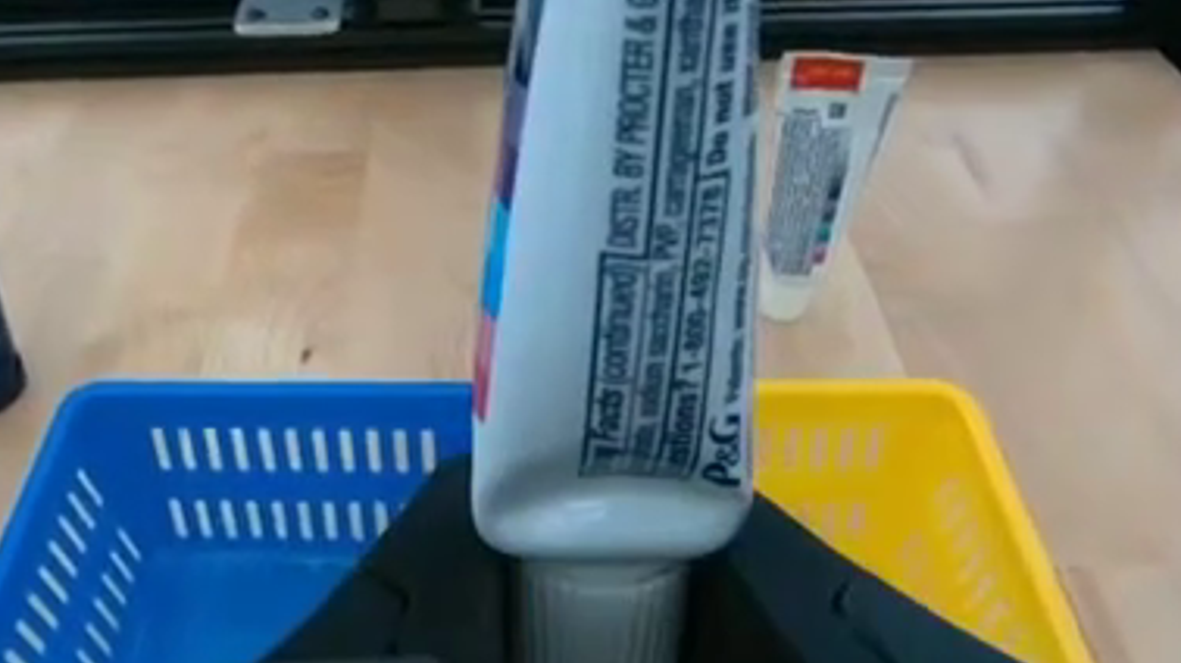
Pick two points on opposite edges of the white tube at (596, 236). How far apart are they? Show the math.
True span ≈ 2.0 cm
Opposite edges: (489, 234), (755, 239)
Span in the image = √((755 - 489)² + (239 - 234)²) = 266 px
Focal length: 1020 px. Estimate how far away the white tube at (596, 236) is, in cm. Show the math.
Distance from the camera = focal length × true span / span in the image = 1020 × 2.0 / 266 = 7.7 cm
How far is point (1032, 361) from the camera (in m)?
0.332
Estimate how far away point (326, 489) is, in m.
0.272
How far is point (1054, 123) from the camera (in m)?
0.434
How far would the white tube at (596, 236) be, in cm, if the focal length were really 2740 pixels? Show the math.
Distance from the camera = focal length × true span / span in the image = 2740 × 2.0 / 266 = 20.6 cm
